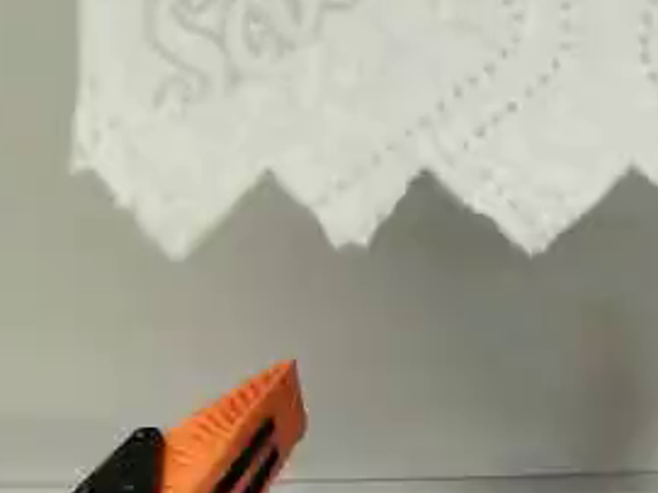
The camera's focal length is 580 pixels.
**Question:** From this vantage point, how far off is the point at (540, 278)?
**Answer:** About 30.2 cm

**Question:** What's the z-distance of the point at (30, 270) from the camera?
**Answer:** About 38.3 cm

**Question:** Find the distance between the point at (576, 455) and the camera.
**Answer:** About 36.6 cm

